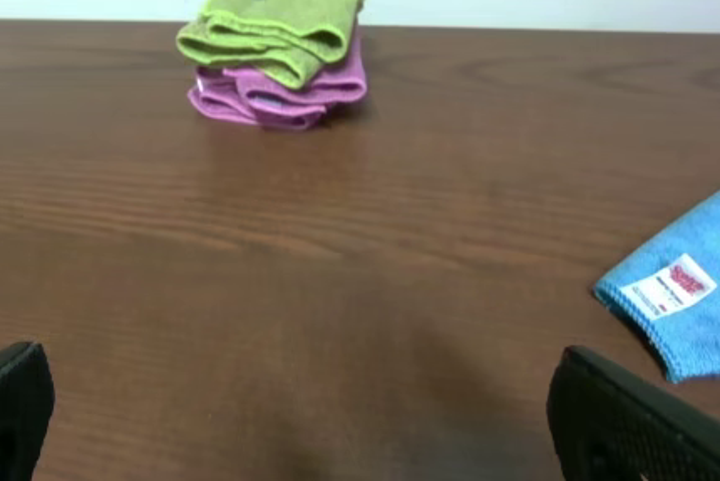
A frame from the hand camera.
### Tool tip moves 200 millimetres along its heading. Still short of the white tag at (680, 285) afterwards?
No

### Looking at the gripper, is the lime-green cloth at (275, 25) off to its left or its right?
left

### 500 millimetres forward along the gripper axis — would that still leave it short of the purple cloth at (236, 96)?
No

### Suppose you drive the end effector forward by 700 millimetres. Would you still come up short of the lime-green cloth at (275, 25)?
No

